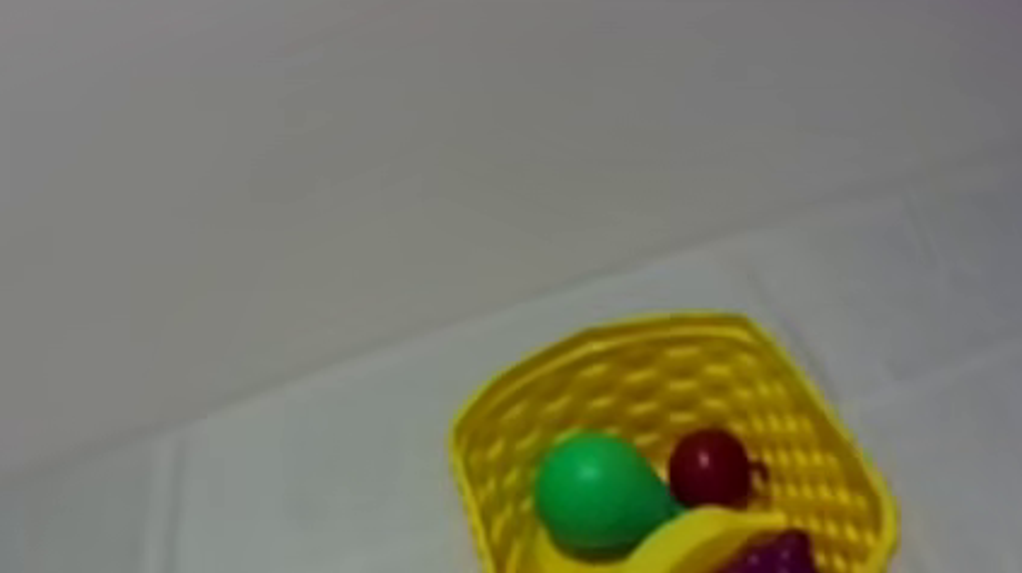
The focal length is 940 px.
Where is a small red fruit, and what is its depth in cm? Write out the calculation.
Position in the image: (717, 473)
Edges: (714, 429), (718, 503)
Apparent span = √((718 - 714)² + (503 - 429)²) = 74 px
Actual span ≈ 4.1 cm
Depth = focal length · actual span / apparent span = 940 · 4.1 / 74 = 52.1 cm
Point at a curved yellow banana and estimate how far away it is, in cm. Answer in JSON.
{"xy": [688, 550], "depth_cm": 47.4}
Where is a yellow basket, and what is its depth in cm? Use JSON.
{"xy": [649, 379], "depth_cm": 52.2}
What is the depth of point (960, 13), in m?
0.63
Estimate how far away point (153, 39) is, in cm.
55.1
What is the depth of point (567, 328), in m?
0.69
